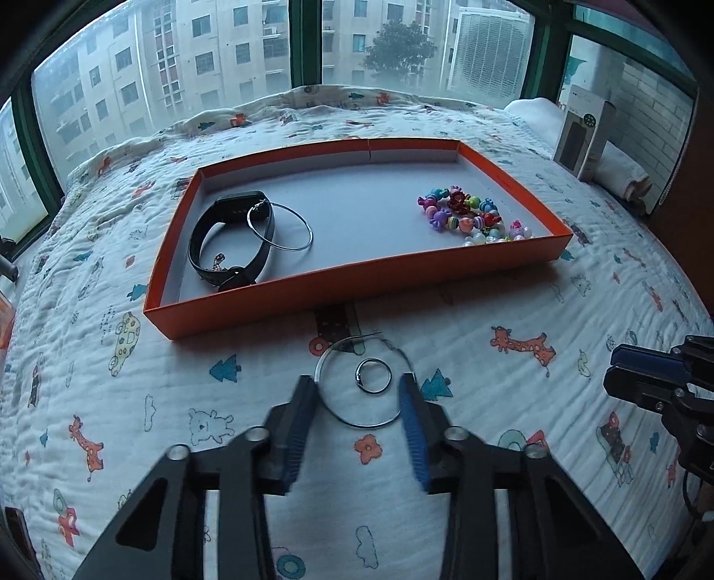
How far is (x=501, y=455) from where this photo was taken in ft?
0.23

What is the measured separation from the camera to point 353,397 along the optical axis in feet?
0.42

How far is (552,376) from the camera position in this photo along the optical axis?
132mm

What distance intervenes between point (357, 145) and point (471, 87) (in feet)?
1.68

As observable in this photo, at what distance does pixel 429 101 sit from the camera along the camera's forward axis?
1.489 ft

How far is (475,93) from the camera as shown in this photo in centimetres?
47.8

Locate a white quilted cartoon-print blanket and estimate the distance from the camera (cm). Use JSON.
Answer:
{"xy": [242, 405], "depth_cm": 12.2}

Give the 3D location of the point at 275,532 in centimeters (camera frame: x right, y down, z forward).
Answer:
(-3.6, 9.7, 8.6)

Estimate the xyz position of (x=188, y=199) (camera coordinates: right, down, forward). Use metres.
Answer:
(-0.151, -0.099, 0.197)

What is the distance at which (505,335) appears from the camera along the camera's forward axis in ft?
0.49

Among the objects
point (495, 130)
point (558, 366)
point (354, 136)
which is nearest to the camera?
point (558, 366)

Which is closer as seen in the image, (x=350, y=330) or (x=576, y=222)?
(x=350, y=330)

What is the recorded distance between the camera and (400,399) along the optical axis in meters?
0.12

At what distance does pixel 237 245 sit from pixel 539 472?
8.52 inches

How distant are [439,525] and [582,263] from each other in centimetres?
25.2

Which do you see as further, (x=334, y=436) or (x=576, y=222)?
(x=576, y=222)

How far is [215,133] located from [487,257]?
467 mm

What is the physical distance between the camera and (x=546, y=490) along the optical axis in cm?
4.9
